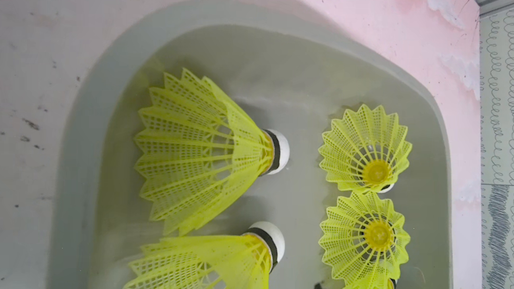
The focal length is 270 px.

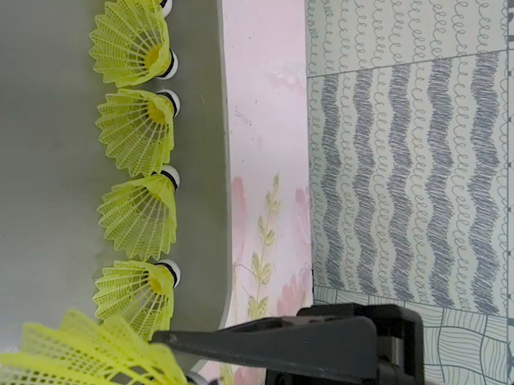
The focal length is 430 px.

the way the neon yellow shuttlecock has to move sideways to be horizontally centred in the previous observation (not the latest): left.
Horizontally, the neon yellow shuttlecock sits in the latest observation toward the left.
